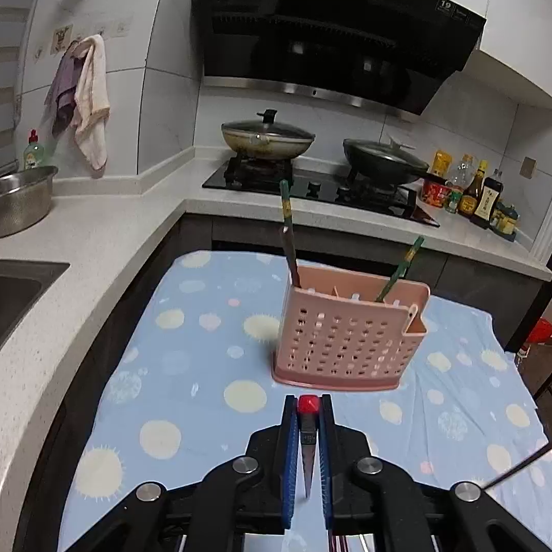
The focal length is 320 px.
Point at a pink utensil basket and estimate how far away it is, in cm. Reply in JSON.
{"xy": [339, 341], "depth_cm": 37.3}
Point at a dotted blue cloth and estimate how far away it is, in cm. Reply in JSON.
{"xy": [191, 387], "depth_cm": 37.5}
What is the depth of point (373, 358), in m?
0.397
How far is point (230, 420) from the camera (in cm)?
35.1
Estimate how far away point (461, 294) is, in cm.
102.2
